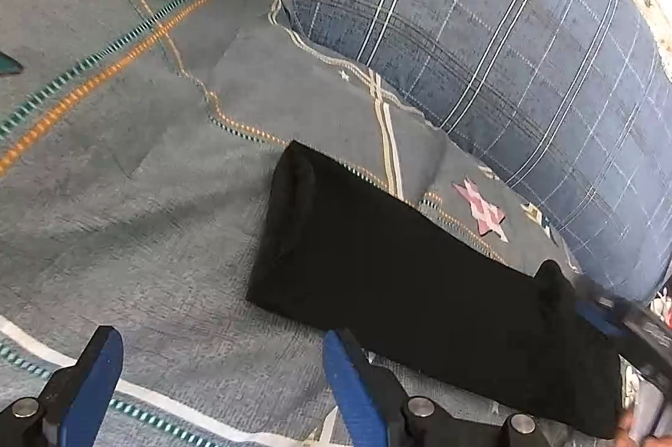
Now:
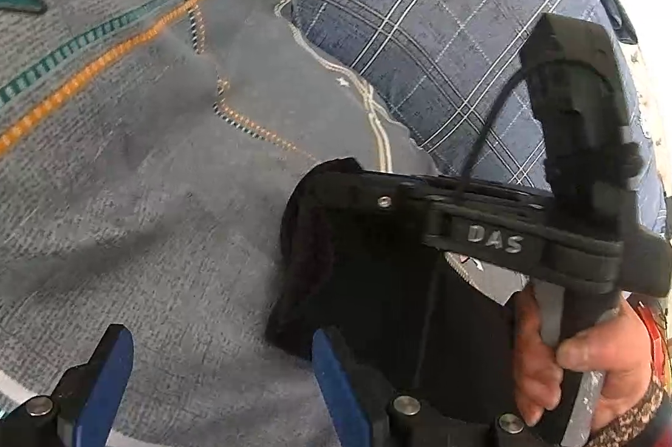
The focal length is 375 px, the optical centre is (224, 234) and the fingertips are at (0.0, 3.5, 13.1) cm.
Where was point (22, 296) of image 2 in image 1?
[35, 273]
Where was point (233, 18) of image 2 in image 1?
[215, 36]
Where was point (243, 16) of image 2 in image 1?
[231, 31]
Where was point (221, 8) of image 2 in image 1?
[199, 30]
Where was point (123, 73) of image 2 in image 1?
[95, 102]
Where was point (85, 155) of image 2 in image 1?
[71, 166]
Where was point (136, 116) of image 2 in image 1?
[115, 133]
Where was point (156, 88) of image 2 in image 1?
[131, 109]
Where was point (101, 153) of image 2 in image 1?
[87, 163]
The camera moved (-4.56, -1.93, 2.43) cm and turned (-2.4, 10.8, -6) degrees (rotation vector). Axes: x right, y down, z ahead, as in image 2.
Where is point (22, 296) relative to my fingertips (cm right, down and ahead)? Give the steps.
Match in image 1: (35, 273)
Lens distortion: large, but it mostly cancels out here
With the camera's turn undone = (35, 273) rotated by (2.4, -10.8, 6) degrees = (-66, 235)
Shift in x = -66 − 22 = -88 px
Pixels from centre = -66 − 224 = -290 px
Depth = (focal length × move right − pixels from centre × move ahead) ÷ shift = (375 × (-4.56) − (-290) × 2.43) ÷ (-88) = (-1710 − (-704.7)) ÷ (-88) = -1005.3 ÷ (-88) = 11.4 cm
Right of the camera ≈ -6.9 cm
Down from the camera ≈ 2.2 cm
From the fingertips = (right, down, depth) − fingertips = (-6.9, 2.2, 11.4) − (0.0, 3.5, 13.1) = (-6.9, -1.3, -1.7) cm
Between the fingers? no
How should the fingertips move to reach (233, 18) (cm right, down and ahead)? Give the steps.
Match in image 1: (215, 36)
Lens distortion: large, but it mostly cancels out here
With the camera's turn undone = (215, 36) rotated by (2.4, -10.8, 6) degrees = (165, 8)
Shift in x = 165 − 233 = -68 px
Pixels from centre = 165 − 224 = -59 px
Depth = (focal length × move right − pixels from centre × move ahead) ÷ shift = (375 × (-4.56) − (-59) × 2.43) ÷ (-68) = (-1710 − (-143.37)) ÷ (-68) = -1566.63 ÷ (-68) = 23.0 cm
Right of the camera ≈ 0.6 cm
Down from the camera ≈ -15.0 cm
From the fingertips = (right, down, depth) − fingertips = (0.6, -15.0, 23.0) − (0.0, 3.5, 13.1) = (0.6, -18.5, 9.9) cm
Between the fingers? no
